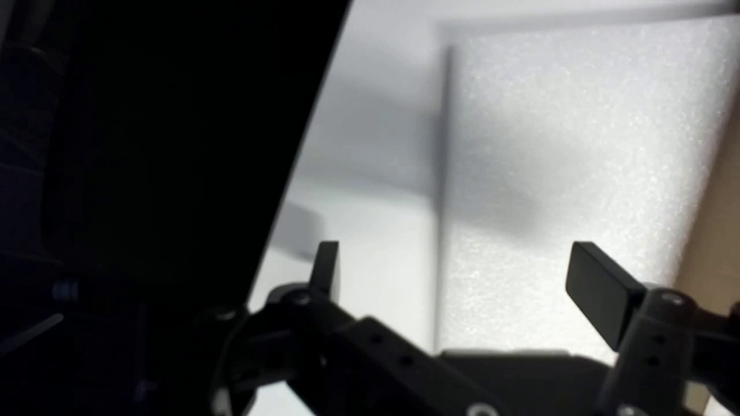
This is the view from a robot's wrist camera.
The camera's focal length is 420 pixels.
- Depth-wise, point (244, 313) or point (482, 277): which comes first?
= point (244, 313)
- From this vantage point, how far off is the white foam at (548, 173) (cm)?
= 17.5
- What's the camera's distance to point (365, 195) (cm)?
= 16.7
